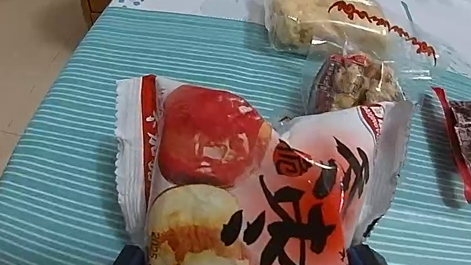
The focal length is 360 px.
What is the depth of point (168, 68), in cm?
19.7
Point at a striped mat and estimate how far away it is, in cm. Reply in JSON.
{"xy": [42, 210], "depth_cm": 14.5}
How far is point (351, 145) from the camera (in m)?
0.111
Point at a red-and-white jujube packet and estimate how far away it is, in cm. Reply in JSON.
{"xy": [244, 198], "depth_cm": 10.0}
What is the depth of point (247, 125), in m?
0.104
